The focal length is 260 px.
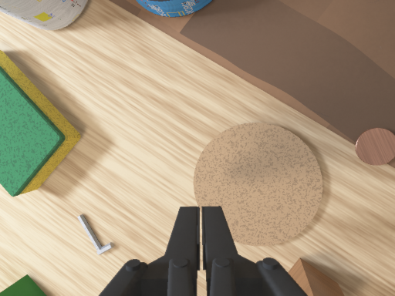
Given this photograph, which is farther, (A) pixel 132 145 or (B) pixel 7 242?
(B) pixel 7 242

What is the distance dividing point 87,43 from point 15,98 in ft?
0.232

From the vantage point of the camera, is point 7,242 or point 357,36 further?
point 7,242

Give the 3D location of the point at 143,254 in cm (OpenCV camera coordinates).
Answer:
(-4.6, 9.1, 22.1)

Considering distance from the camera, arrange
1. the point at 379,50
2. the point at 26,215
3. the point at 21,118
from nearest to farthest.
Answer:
the point at 379,50
the point at 21,118
the point at 26,215

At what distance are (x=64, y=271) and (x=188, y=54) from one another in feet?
0.731

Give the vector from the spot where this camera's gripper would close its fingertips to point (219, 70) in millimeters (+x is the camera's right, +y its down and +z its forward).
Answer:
(15, -95, 51)

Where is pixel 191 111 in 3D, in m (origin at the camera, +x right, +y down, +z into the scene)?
(-0.004, -0.028, 0.201)

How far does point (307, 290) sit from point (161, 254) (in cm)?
11.4

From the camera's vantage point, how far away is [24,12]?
0.179 meters

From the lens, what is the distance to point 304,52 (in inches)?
7.14

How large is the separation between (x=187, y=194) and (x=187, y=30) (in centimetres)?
12.6

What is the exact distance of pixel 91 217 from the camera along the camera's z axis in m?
0.228

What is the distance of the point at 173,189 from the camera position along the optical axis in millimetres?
210

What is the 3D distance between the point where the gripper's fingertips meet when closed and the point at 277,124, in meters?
0.091

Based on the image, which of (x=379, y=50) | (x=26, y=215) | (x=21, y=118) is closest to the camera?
(x=379, y=50)

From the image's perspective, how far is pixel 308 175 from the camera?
184 mm

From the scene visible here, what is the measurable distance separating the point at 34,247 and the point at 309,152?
10.09 inches

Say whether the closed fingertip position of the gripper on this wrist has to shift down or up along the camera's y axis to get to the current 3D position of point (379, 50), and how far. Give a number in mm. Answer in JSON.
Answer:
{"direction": "up", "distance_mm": 102}

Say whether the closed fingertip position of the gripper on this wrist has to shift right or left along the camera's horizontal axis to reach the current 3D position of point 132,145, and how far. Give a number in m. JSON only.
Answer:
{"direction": "left", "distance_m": 0.056}

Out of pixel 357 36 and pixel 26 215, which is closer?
pixel 357 36

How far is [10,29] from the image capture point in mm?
227

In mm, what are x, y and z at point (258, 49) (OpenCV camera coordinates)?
(44, -71, 187)

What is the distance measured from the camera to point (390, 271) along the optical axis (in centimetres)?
18.3

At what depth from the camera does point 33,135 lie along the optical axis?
20.2cm

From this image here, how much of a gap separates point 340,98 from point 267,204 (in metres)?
0.091

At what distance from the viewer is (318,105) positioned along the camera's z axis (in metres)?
0.183
